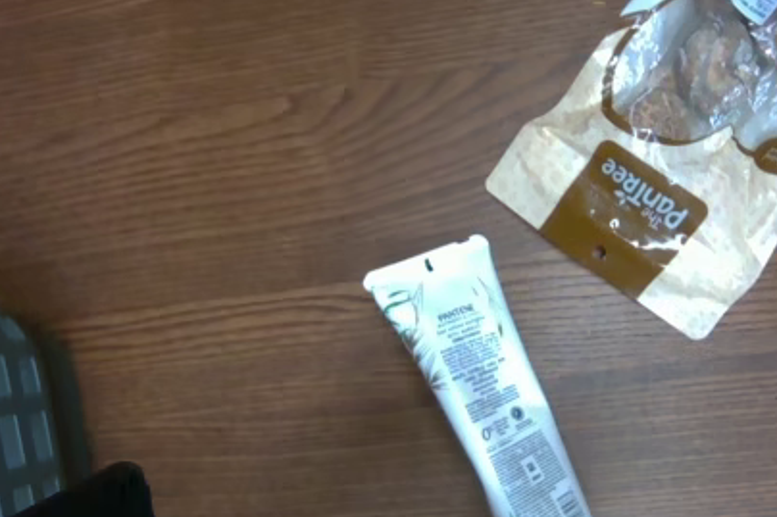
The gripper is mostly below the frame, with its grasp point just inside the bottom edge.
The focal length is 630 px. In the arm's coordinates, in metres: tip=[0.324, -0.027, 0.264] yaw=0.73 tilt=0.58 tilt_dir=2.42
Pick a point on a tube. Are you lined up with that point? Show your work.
Tube: at (435, 289)
Going straight down, the gripper lands at: (504, 396)
Error right in the picture ~ -0.038 m
Error up in the picture ~ 0.058 m
Picture right, in the arm's axes = (cos(yaw), sin(yaw)) = (cos(0.73), sin(0.73)) = (0.745, 0.667)
Picture up, in the arm's axes = (-sin(yaw), cos(yaw)) = (-0.667, 0.745)
Move = error right * picture right + error up * picture up = -0.038 * (0.745, 0.667) + 0.058 * (-0.667, 0.745) = (-0.067, 0.018) m
Goal = tip + move = (0.324, -0.027) + (-0.067, 0.018) = (0.257, -0.009) m
Distance to move = sqrt((-0.067)**2 + 0.018**2) = 0.069 m
Lined up (within 0.02 m)? 0.069 >= 0.02, so no
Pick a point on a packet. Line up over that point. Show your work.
Packet: at (652, 173)
Going straight down, the gripper lands at: (504, 396)
Error right in the picture ~ 0.084 m
Error up in the picture ~ 0.125 m
Picture right, in the arm's axes = (cos(yaw), sin(yaw)) = (cos(0.73), sin(0.73)) = (0.745, 0.667)
Picture up, in the arm's axes = (-sin(yaw), cos(yaw)) = (-0.667, 0.745)
Move = error right * picture right + error up * picture up = 0.084 * (0.745, 0.667) + 0.125 * (-0.667, 0.745) = (-0.021, 0.149) m
Goal = tip + move = (0.324, -0.027) + (-0.021, 0.149) = (0.303, 0.122) m
Distance to move = sqrt((-0.021)**2 + 0.149**2) = 0.150 m
Lined up to begin with (within 0.02 m)? 0.150 >= 0.02, so no
